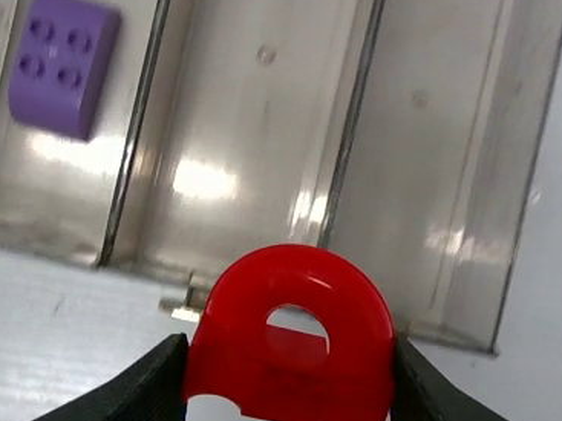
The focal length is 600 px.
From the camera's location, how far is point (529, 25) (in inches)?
11.94

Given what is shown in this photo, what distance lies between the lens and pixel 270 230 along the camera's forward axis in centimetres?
28.9

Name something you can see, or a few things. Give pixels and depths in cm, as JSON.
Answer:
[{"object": "containers", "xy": [261, 75], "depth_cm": 29.3}]

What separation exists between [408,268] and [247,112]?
10.8 centimetres

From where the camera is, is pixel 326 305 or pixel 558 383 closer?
pixel 326 305

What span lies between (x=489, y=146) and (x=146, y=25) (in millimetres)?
174

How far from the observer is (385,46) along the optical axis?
0.30 meters

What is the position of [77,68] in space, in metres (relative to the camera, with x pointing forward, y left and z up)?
(0.267, 0.087, 0.060)

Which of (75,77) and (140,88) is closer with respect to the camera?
(140,88)

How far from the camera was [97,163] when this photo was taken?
28.7cm

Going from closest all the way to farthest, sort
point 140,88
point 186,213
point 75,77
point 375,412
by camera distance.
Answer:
point 375,412 < point 140,88 < point 75,77 < point 186,213

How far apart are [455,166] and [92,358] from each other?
0.653 ft

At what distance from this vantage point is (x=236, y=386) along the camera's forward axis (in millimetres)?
140

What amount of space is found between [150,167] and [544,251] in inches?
7.84

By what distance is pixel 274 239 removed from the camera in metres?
0.29

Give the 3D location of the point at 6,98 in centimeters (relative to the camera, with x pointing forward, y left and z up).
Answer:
(28.6, 12.5, 5.0)

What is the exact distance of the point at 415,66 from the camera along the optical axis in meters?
0.30

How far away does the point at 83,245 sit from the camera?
28.5 centimetres
